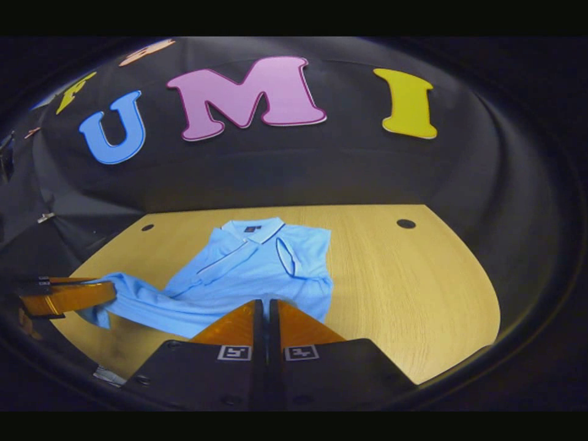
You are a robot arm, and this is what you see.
distance from camera to the table @ (x=410, y=288): 28.4 centimetres
the shirt @ (x=245, y=269) depth (from camera): 36.9 centimetres
estimated depth of the surface at (x=301, y=249): 42.3 centimetres
depth at the surface at (x=341, y=156): 48.0 centimetres
farthest of the surface at (x=122, y=197) and the surface at (x=342, y=117): The surface at (x=122, y=197)
farther item, the surface at (x=340, y=345) vs the surface at (x=396, y=326): The surface at (x=396, y=326)
depth reading for the surface at (x=169, y=265): 38.2 centimetres
